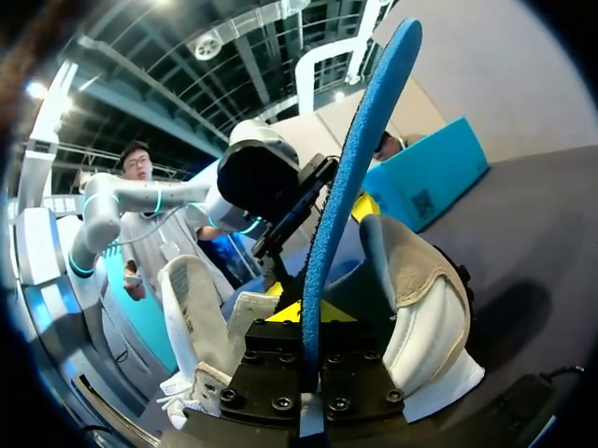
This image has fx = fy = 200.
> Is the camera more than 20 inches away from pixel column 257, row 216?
No.
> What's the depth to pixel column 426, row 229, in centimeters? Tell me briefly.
From the lens, pixel column 426, row 229 is about 31.1 centimeters away.
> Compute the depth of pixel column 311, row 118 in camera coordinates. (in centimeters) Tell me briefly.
Pixel column 311, row 118 has a depth from the camera of 202.9 centimeters.
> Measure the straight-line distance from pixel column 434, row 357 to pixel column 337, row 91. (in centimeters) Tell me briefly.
A string stretched from pixel column 434, row 357 to pixel column 337, row 91 would measure 667.7 centimeters.
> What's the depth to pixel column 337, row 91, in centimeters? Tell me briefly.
The distance between the lens and pixel column 337, row 91 is 502.7 centimeters.
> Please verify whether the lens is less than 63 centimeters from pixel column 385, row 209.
Yes.
